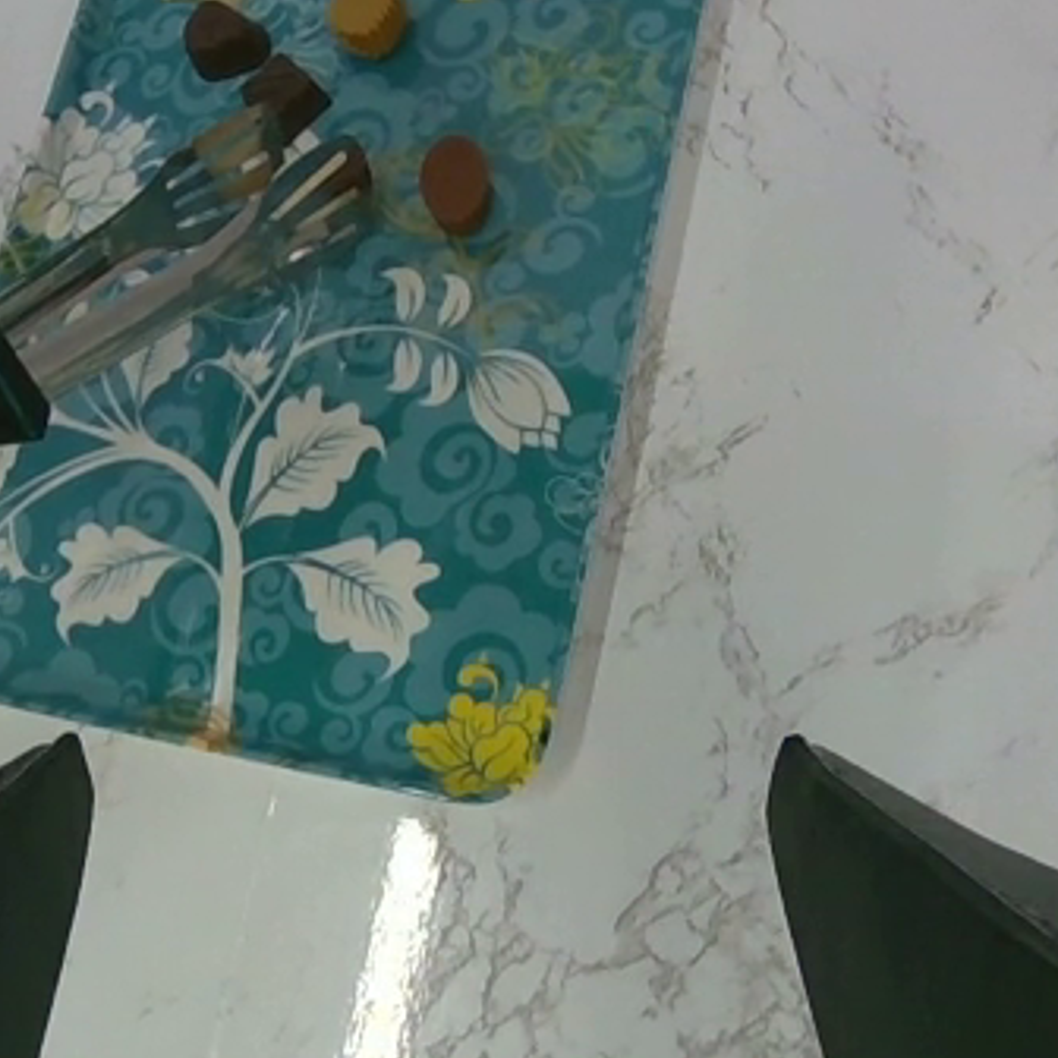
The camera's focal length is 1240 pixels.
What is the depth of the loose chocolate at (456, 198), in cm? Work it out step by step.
Real size ≈ 3.7 cm
Edge pixels: (456, 136), (456, 237)
Size in the image = 237 - 136 = 101 px
Depth = focal length · real size / size in the image = 1240 · 3.7 / 101 = 45.4 cm
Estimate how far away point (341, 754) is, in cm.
41.2
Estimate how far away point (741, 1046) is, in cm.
35.7
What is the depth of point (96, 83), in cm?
52.3
